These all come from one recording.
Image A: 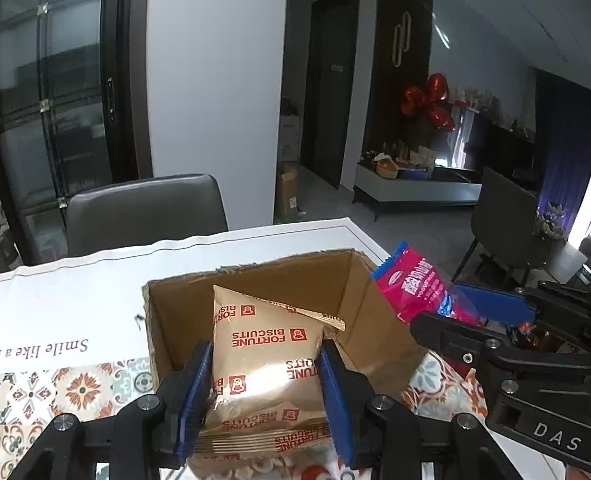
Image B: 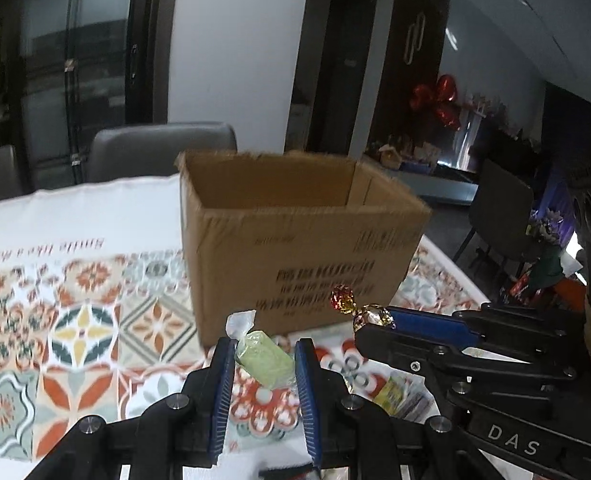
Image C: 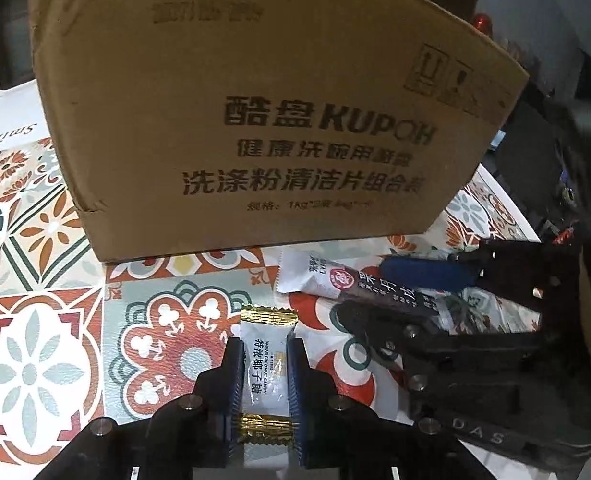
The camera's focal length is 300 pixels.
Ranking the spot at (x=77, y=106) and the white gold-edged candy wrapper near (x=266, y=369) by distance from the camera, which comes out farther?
the white gold-edged candy wrapper near (x=266, y=369)
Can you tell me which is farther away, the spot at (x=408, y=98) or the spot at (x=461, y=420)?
the spot at (x=408, y=98)
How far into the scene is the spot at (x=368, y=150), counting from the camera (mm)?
approximately 136 mm
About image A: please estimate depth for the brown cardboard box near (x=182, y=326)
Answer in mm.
approximately 285 mm
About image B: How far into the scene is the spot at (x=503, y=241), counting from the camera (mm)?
approximately 1301 mm
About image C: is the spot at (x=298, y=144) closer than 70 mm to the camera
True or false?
false
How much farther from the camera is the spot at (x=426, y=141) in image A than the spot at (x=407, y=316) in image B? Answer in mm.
2432 mm
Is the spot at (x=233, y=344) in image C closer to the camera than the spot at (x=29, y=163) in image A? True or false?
true
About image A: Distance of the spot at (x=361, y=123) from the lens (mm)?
approximately 2481 mm
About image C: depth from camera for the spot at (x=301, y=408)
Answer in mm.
approximately 76 mm
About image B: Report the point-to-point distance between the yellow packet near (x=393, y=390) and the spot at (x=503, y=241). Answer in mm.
approximately 1478 mm
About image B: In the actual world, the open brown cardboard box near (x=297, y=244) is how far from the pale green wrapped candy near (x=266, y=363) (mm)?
approximately 119 mm
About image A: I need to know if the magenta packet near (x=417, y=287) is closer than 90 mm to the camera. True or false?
false
